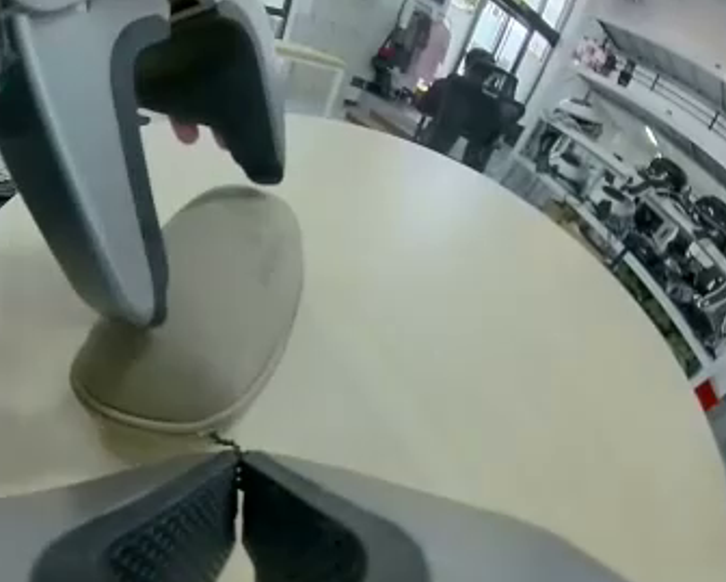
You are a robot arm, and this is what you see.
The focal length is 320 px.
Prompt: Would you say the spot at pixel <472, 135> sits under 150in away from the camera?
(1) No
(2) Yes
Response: (2) Yes

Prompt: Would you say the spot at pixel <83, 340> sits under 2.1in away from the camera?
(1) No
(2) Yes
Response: (1) No

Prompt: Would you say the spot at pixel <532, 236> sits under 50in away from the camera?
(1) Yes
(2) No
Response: (1) Yes

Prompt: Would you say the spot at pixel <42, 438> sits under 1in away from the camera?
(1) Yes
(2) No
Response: (2) No

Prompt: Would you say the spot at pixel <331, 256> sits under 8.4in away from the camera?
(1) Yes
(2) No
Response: (2) No

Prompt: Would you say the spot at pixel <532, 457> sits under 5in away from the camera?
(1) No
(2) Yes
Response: (1) No

